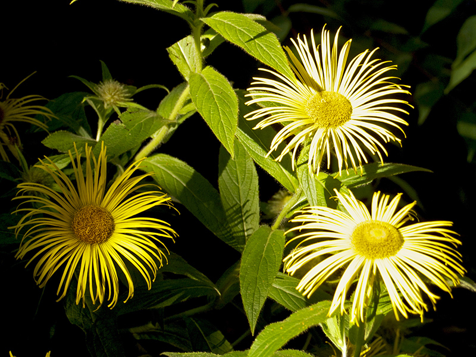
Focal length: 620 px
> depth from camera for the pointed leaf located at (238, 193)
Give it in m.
That's 0.317 m.
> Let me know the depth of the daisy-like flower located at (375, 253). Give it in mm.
250 mm.
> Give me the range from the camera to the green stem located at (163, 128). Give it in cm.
That's 31.7 cm.
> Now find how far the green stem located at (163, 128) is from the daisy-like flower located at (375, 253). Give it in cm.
I'd say 12.7 cm.
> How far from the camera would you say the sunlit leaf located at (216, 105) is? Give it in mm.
Close to 257 mm.
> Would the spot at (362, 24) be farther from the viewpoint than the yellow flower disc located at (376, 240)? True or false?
true
